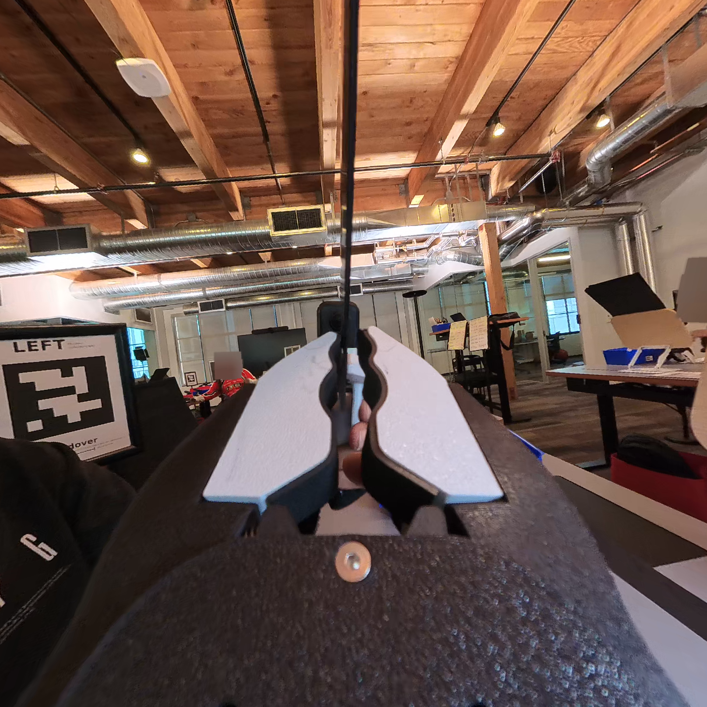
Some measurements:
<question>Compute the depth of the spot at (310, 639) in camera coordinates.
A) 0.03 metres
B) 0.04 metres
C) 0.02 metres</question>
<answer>B)</answer>
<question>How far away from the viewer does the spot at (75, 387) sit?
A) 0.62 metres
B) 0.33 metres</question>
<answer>A)</answer>
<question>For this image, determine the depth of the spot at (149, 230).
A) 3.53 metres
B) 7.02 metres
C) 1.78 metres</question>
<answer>A)</answer>
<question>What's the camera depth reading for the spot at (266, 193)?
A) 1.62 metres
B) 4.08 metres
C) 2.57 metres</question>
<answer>B)</answer>
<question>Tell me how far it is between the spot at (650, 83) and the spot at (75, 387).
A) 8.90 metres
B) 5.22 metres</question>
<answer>B)</answer>
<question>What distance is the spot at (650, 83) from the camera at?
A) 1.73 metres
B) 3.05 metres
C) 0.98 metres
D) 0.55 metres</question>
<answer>B)</answer>
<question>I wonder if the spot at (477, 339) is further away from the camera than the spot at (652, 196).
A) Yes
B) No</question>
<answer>B)</answer>
